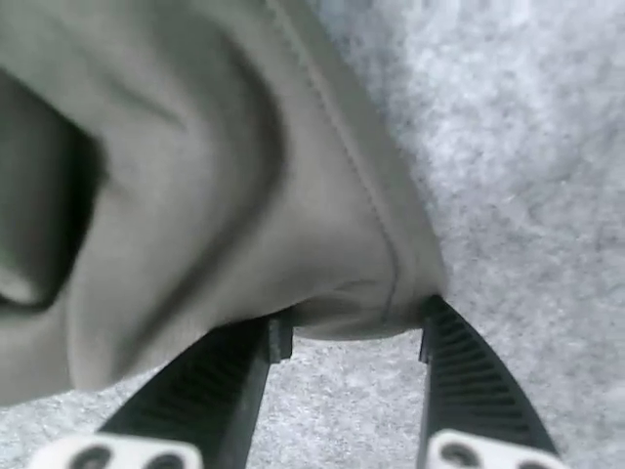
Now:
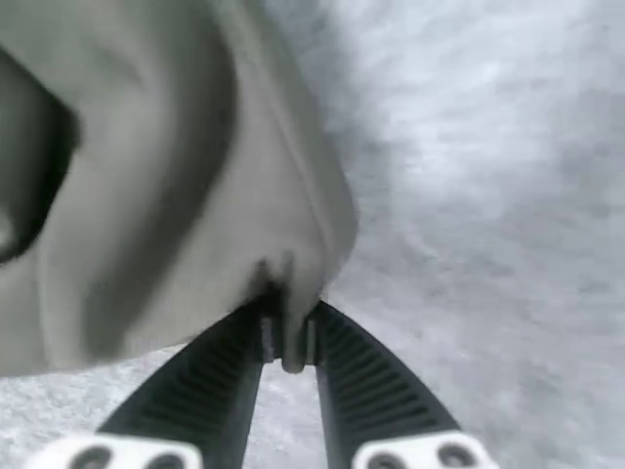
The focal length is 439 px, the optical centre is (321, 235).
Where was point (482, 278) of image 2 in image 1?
[604, 258]
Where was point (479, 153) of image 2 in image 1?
[608, 108]
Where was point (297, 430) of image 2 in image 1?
[384, 427]
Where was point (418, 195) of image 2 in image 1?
[528, 165]
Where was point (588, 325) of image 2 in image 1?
out of view
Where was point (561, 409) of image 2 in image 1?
out of view
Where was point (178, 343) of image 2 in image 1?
hidden
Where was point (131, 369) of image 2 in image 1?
hidden
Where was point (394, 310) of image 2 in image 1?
[494, 299]
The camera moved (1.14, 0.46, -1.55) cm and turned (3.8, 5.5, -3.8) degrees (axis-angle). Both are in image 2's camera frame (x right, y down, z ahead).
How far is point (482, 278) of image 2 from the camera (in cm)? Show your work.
In image 1: (604, 258)
Lens distortion: small
Without the rotation = (604, 258) rotated by (-3.8, -5.5, 3.8) degrees = (546, 302)
Parallax in x = 546 - 482 = 64 px
Pixels from centre = 546 - 321 = 225 px
Depth = (focal length * move right - pixels from centre * move ahead) / parallax = (439 * 1.14 - 225 * (-1.55)) / 64 = (500.46 - (-348.75)) / 64 = 849.21 / 64 = 13.3 cm
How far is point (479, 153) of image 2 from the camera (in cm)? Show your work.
In image 1: (608, 108)
Lens distortion: small
Without the rotation = (608, 108) rotated by (-3.8, -5.5, 3.8) degrees = (554, 162)
Parallax in x = 554 - 479 = 75 px
Pixels from centre = 554 - 321 = 233 px
Depth = (focal length * move right - pixels from centre * move ahead) / parallax = (439 * 1.14 - 233 * (-1.55)) / 75 = (500.46 - (-361.15)) / 75 = 861.61 / 75 = 11.5 cm
